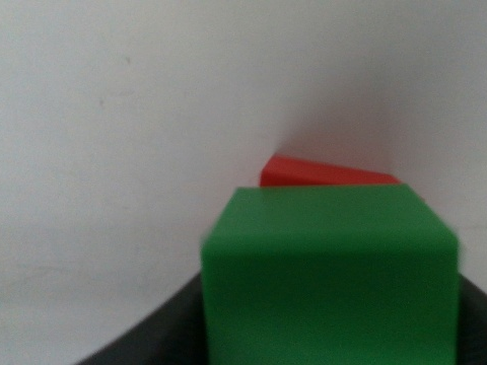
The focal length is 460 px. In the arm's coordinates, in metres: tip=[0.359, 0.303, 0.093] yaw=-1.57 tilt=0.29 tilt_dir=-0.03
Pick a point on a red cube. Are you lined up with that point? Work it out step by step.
Red cube: at (323, 173)
Going straight down, the gripper lands at: (324, 308)
Gap right in the picture ≈ 0.003 m
Gap up in the picture ≈ 0.033 m
Picture right, in the arm's axes = (cos(yaw), sin(yaw)) = (cos(-1.57), sin(-1.57)) = (0.001, -1.000)
Picture up, in the arm's axes = (-sin(yaw), cos(yaw)) = (1.000, 0.001)
Move = gap right × picture right + gap up × picture up = 0.003 × (0.001, -1.000) + 0.033 × (1.000, 0.001) = (0.033, -0.003) m
Goal = tip + move = (0.359, 0.303) + (0.033, -0.003) = (0.392, 0.300) m
Length of the move = √(0.033² + (-0.003)²) = 0.033 m
Lined up (within 0.02 m)? 0.033 ≥ 0.02, so no
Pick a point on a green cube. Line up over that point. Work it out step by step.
Green cube: at (327, 274)
Going straight down, the gripper lands at: (324, 308)
Gap right in the picture ≈ -0.001 m
Gap up in the picture ≈ 0.017 m
Picture right, in the arm's axes = (cos(yaw), sin(yaw)) = (cos(-1.57), sin(-1.57)) = (0.001, -1.000)
Picture up, in the arm's axes = (-sin(yaw), cos(yaw)) = (1.000, 0.001)
Move = gap right × picture right + gap up × picture up = -0.001 × (0.001, -1.000) + 0.017 × (1.000, 0.001) = (0.017, 0.001) m
Goal = tip + move = (0.359, 0.303) + (0.017, 0.001) = (0.376, 0.304) m
Length of the move = √(0.017² + 0.001²) = 0.017 m
Lined up already (within 0.02 m)? 0.017 < 0.02, so yes
